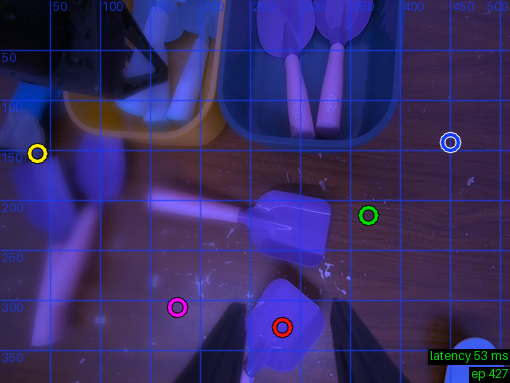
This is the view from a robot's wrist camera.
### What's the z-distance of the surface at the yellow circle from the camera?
roughly 0.321 m

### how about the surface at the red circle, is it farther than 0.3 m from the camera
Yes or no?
no

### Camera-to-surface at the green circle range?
roughly 0.235 m

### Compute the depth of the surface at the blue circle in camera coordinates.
roughly 0.224 m

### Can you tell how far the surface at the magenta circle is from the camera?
roughly 0.268 m

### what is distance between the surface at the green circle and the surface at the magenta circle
roughly 0.248 m

